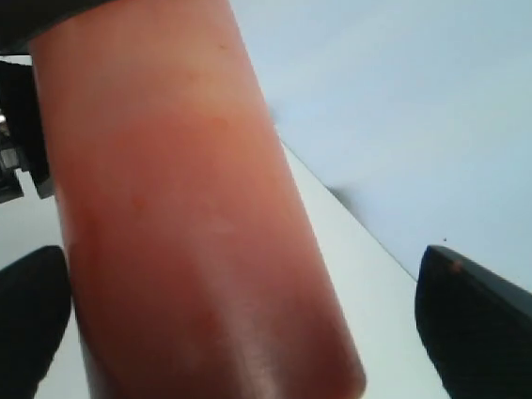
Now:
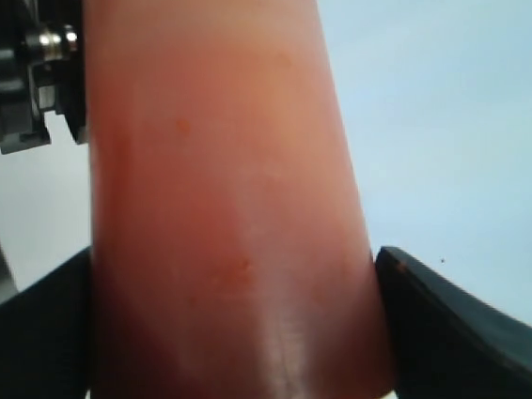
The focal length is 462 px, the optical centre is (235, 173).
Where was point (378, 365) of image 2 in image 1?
on the gripper
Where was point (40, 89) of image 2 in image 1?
[3, 152]
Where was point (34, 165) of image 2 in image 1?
[40, 205]
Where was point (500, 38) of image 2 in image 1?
[467, 23]
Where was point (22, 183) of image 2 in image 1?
[29, 223]
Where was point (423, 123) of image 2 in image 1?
[408, 114]
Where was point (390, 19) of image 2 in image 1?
[363, 17]
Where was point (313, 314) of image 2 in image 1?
on the gripper
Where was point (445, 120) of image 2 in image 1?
[428, 109]
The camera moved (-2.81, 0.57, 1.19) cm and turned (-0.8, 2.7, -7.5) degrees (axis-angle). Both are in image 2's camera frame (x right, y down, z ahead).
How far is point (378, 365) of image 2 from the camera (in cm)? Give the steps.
Same point in image 1: it moves with the camera, so can't triangulate
Estimated depth ≈ 6.3 cm
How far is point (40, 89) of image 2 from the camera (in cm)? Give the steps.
Same point in image 1: (3, 152)
Lens distortion: small
Corrected for the turn = (3, 152) rotated by (0.8, -2.7, 7.5) degrees = (-20, 113)
Parallax in x = -20 - 40 = -60 px
Pixels from centre = -20 - 235 = -255 px
Depth = (focal length · move right - pixels from centre · move ahead) / parallax = (462 · (-2.81) - (-255) · 1.19) / (-60) = (-1298.22 - (-303.45)) / (-60) = -994.77 / (-60) = 16.6 cm
